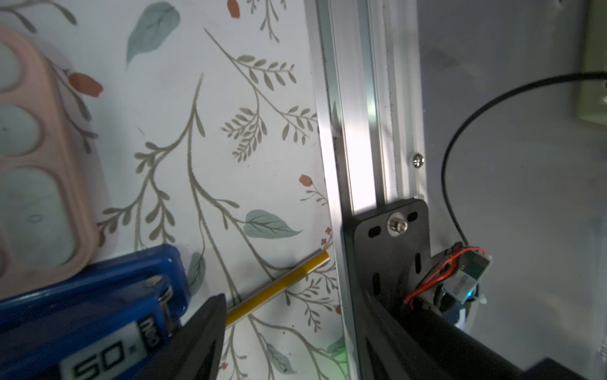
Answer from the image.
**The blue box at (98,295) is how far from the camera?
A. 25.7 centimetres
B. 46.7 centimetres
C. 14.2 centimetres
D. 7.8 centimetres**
D.

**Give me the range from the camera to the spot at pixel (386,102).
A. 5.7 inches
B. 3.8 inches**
A.

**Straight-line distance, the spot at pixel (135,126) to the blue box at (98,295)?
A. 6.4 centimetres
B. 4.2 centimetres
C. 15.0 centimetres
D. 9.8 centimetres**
A.

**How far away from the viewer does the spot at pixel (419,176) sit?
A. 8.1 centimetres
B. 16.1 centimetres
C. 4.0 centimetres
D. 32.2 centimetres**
B.

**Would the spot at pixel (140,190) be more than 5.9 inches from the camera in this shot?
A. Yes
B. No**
B.

